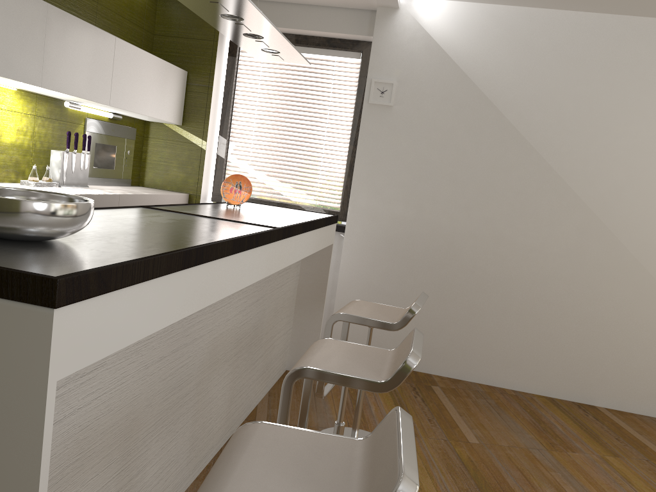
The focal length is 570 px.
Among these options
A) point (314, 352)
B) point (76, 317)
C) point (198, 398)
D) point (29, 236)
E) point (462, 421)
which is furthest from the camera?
point (462, 421)

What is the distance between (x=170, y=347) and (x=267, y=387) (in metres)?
1.63

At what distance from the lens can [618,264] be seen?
4.05 m

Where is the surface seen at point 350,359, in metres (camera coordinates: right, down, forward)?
(0.08, 0.41, 2.04)

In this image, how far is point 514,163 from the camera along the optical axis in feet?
13.5

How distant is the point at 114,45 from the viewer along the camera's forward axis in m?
3.56

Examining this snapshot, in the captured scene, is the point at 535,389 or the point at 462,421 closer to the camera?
the point at 462,421

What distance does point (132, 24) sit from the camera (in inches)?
170

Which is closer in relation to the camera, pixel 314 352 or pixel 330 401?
pixel 314 352

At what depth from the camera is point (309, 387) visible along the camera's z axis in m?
2.31

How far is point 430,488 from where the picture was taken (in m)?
2.68

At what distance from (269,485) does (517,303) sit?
134 inches

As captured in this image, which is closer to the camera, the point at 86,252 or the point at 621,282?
the point at 86,252

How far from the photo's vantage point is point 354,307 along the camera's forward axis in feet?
9.53

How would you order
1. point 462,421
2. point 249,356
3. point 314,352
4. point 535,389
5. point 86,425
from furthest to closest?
point 535,389 → point 462,421 → point 249,356 → point 314,352 → point 86,425

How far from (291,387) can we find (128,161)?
3223 mm

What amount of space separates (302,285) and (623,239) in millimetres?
2295

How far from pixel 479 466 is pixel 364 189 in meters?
2.14

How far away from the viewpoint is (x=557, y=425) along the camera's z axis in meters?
3.69

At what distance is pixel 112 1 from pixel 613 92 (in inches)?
141

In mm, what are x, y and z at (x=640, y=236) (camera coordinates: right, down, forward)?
(2201, -70, 4004)

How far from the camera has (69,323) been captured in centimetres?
104

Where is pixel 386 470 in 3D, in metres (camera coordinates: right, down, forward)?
(0.12, 0.45, 1.13)
